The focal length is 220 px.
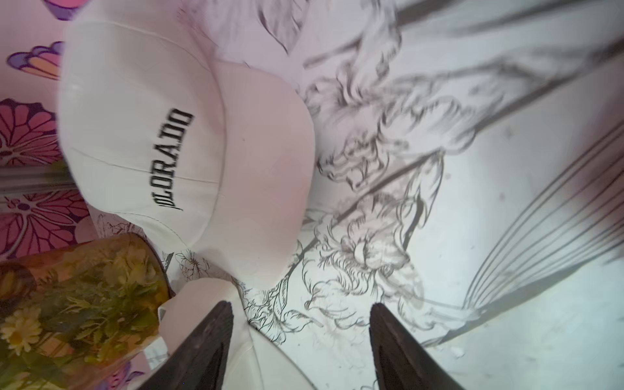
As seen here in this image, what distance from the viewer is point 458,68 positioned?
0.386 feet

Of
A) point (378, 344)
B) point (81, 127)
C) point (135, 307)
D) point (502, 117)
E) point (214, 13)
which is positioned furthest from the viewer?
point (135, 307)

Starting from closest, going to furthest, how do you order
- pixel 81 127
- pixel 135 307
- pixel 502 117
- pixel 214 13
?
pixel 502 117 < pixel 81 127 < pixel 214 13 < pixel 135 307

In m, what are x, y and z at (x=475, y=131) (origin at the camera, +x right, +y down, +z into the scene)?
(0.094, -0.030, 0.118)

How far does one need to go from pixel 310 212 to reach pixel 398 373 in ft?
0.35

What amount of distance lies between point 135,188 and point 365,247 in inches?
6.79

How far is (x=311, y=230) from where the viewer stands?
0.17 meters

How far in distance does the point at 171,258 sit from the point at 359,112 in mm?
261

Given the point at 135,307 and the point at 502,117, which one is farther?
the point at 135,307

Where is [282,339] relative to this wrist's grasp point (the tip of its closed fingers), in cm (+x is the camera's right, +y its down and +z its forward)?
(-1.8, 7.8, 10.6)

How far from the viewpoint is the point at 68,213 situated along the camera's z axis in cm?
39.8

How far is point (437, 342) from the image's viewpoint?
14.1 centimetres

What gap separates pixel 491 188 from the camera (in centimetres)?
11.8

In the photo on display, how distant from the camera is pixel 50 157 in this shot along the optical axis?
1.218ft

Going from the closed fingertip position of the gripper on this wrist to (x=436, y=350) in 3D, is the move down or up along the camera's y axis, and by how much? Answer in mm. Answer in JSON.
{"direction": "down", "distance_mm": 47}

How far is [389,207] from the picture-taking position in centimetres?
14.3

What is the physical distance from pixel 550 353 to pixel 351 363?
0.12 m

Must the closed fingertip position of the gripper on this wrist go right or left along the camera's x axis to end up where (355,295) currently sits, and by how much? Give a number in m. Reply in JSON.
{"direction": "right", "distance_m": 0.039}

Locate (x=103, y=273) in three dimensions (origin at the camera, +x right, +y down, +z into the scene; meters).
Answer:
(-0.218, 0.085, 0.241)

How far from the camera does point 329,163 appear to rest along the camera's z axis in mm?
157

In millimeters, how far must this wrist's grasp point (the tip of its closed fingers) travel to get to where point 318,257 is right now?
77

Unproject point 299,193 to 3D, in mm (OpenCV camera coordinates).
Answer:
(-2, 2, 153)

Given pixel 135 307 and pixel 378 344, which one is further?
pixel 135 307

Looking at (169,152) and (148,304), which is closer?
(169,152)

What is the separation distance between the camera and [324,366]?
0.602 feet

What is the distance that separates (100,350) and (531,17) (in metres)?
0.40
